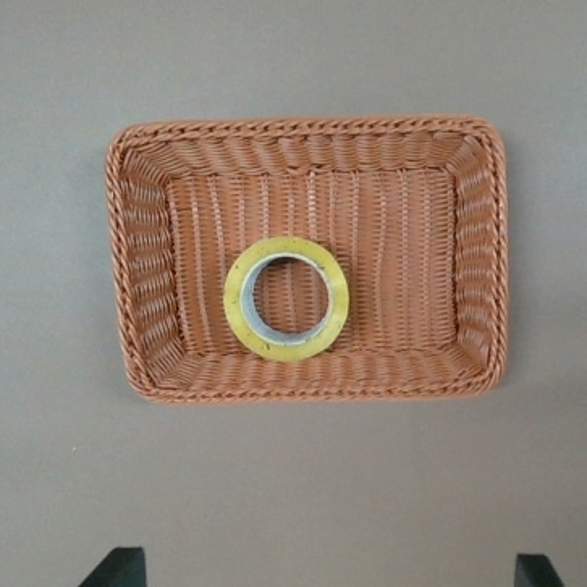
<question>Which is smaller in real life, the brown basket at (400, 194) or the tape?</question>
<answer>the tape</answer>
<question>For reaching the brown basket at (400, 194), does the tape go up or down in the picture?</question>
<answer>up</answer>
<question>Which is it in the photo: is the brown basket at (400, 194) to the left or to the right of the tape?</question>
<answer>right</answer>
